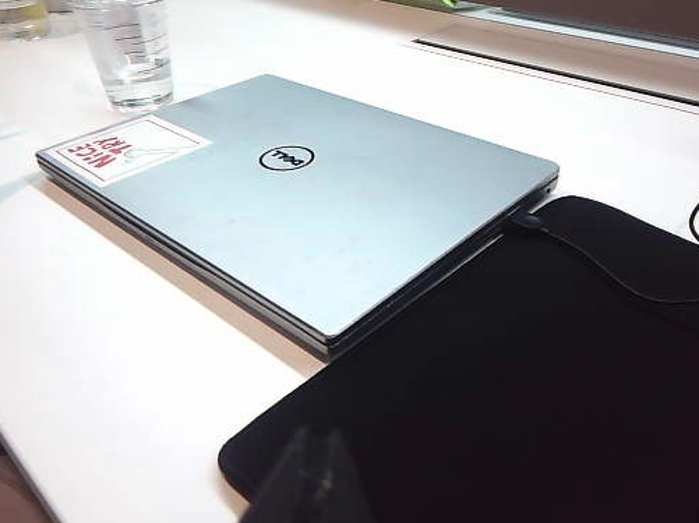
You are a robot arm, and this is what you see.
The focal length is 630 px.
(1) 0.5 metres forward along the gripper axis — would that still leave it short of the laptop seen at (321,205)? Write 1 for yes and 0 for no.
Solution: 0
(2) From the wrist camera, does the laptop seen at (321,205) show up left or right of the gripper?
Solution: left
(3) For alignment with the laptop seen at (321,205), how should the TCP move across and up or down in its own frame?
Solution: left: 0.035 metres and down: 0.128 metres
